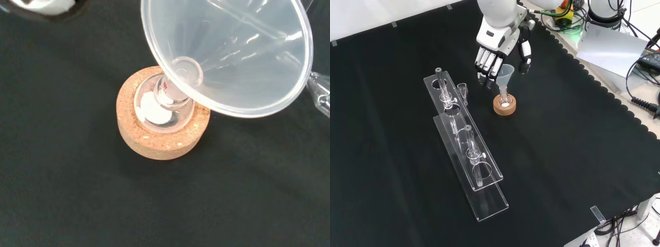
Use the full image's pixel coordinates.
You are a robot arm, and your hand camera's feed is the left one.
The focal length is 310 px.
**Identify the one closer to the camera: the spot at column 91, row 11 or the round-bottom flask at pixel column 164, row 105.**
The round-bottom flask at pixel column 164, row 105 is closest.

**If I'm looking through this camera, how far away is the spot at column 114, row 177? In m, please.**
Depth: 0.262 metres.

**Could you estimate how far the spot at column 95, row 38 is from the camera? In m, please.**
Somewhere near 0.311 metres.

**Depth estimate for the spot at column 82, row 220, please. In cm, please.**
It's about 24.7 centimetres away.

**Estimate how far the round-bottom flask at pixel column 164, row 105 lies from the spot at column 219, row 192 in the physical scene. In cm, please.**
Best guess: 9.0 centimetres.

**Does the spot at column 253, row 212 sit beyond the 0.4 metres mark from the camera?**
no

